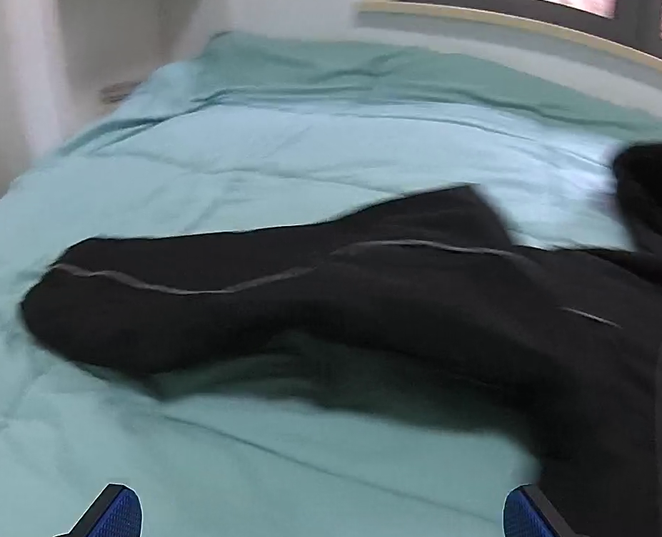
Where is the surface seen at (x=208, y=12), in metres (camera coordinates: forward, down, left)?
(0.936, -0.648, 0.289)

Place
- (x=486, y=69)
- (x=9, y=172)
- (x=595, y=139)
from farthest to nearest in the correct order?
(x=486, y=69)
(x=595, y=139)
(x=9, y=172)

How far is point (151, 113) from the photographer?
585mm

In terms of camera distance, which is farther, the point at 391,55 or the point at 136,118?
the point at 391,55

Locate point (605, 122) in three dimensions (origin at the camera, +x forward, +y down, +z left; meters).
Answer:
(0.690, -0.302, -0.504)

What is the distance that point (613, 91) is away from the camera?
752 millimetres

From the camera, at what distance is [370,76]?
780 mm

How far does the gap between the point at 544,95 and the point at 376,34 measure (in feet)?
1.215

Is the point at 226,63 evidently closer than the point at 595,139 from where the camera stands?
No

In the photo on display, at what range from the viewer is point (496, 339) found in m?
0.185

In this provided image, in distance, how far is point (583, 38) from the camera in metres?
0.730

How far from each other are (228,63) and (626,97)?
825 millimetres

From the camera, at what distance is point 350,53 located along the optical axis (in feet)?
2.691

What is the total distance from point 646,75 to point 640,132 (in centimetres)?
18.1

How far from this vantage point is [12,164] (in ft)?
1.612

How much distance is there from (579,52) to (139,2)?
1.024 m

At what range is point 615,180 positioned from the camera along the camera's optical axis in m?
0.460
